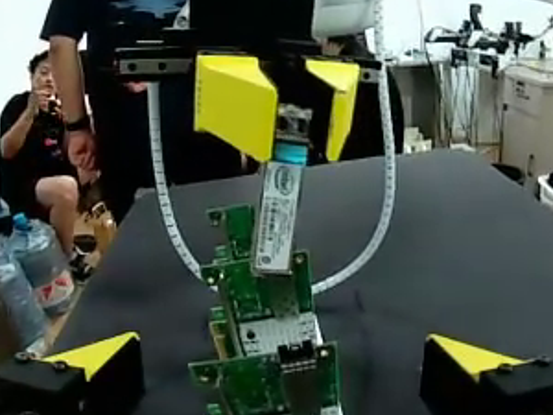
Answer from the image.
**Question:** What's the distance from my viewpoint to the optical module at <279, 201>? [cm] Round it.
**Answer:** 12 centimeters

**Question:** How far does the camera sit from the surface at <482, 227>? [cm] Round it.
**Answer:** 48 centimeters

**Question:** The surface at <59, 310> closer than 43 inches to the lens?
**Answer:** no

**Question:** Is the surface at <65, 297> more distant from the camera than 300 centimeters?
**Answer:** no

